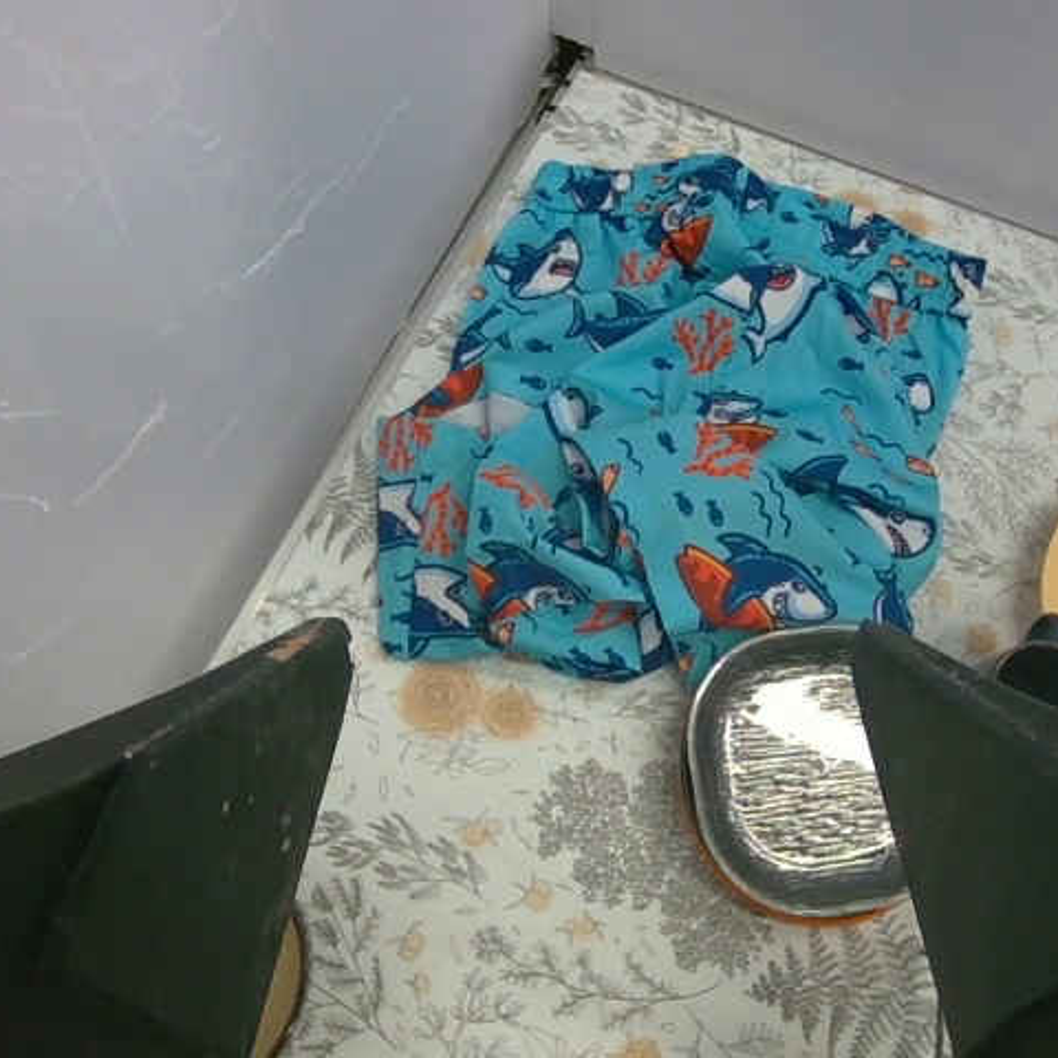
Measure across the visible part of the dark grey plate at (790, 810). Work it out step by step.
Real size ≈ 14.1 cm
Edge pixels: (757, 638), (813, 915)
Size in the image = √((813 − 757)² + (915 − 638)²) = 283 px
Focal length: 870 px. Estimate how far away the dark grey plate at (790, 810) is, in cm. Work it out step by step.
Distance from the camera = focal length × real size ÷ size in the image = 870 × 14.1 ÷ 283 = 43.3 cm
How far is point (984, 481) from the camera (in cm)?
55.9
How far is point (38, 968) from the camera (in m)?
0.070
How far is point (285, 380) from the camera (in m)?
0.480
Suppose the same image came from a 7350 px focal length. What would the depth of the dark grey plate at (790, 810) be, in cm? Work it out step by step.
Distance from the camera = focal length × real size ÷ size in the image = 7350 × 14.1 ÷ 283 = 366.2 cm
